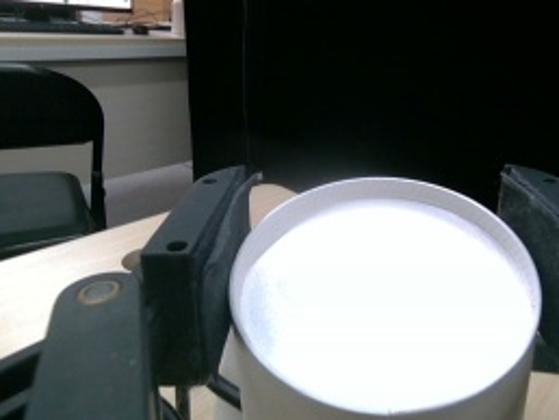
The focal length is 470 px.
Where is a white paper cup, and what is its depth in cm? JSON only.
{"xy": [384, 284], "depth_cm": 8.1}
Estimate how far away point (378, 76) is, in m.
1.311
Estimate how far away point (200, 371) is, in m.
0.073
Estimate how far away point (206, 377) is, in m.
0.074
